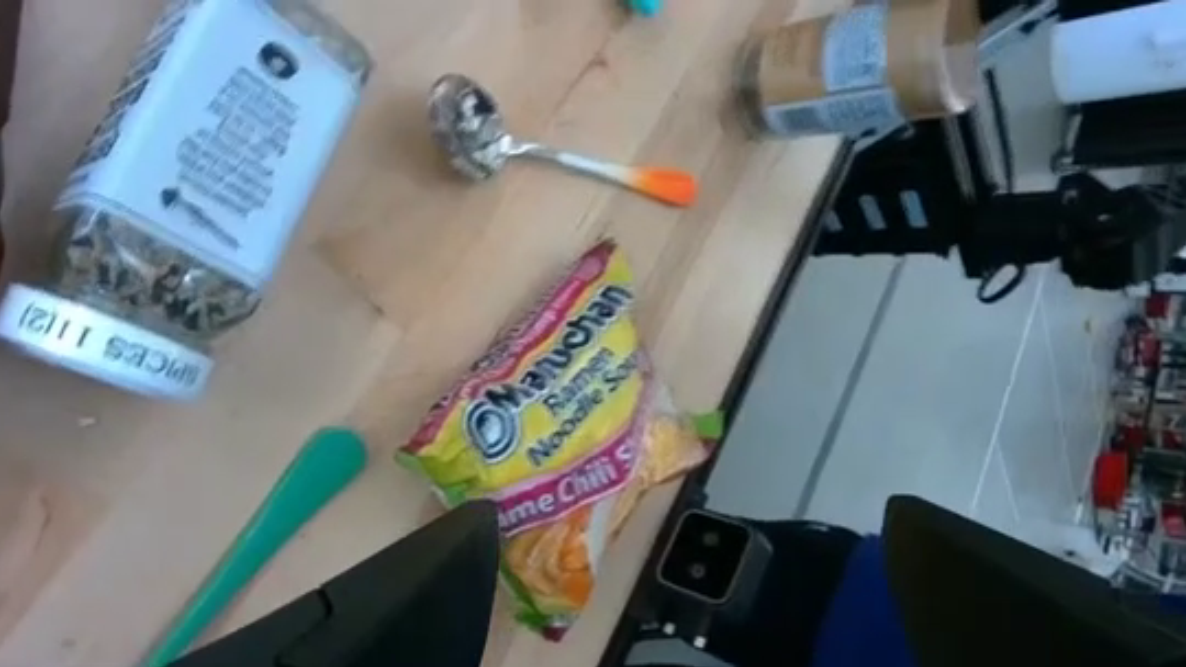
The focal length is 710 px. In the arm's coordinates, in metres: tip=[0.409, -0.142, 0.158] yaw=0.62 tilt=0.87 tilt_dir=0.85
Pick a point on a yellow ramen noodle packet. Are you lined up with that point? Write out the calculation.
Yellow ramen noodle packet: at (552, 435)
Where the gripper would land if lowered vertically: (251, 401)
Offset right in the picture ≈ 0.083 m
Offset up in the picture ≈ -0.018 m
Picture right, in the arm's axes = (cos(yaw), sin(yaw)) = (cos(0.62), sin(0.62)) = (0.814, 0.581)
Picture up, in the arm's axes = (-sin(yaw), cos(yaw)) = (-0.581, 0.814)
Move = offset right · picture right + offset up · picture up = 0.083 · (0.814, 0.581) + (-0.018) · (-0.581, 0.814) = (0.078, 0.034) m
Goal = tip + move = (0.409, -0.142) + (0.078, 0.034) = (0.487, -0.108) m
Length of the move = √(0.078² + 0.034²) = 0.085 m
Lined up (within 0.02 m)? 0.085 ≥ 0.02, so no
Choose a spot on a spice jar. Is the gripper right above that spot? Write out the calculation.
Spice jar: at (207, 154)
Where the gripper would land if lowered vertically: (251, 401)
Offset right in the picture ≈ -0.021 m
Offset up in the picture ≈ 0.068 m
Picture right, in the arm's axes = (cos(yaw), sin(yaw)) = (cos(0.62), sin(0.62)) = (0.814, 0.581)
Picture up, in the arm's axes = (-sin(yaw), cos(yaw)) = (-0.581, 0.814)
Move = offset right · picture right + offset up · picture up = -0.021 · (0.814, 0.581) + 0.068 · (-0.581, 0.814) = (-0.057, 0.043) m
Goal = tip + move = (0.409, -0.142) + (-0.057, 0.043) = (0.352, -0.099) m
Length of the move = √((-0.057)² + 0.043²) = 0.071 m
Lined up (within 0.02 m)? 0.071 ≥ 0.02, so no
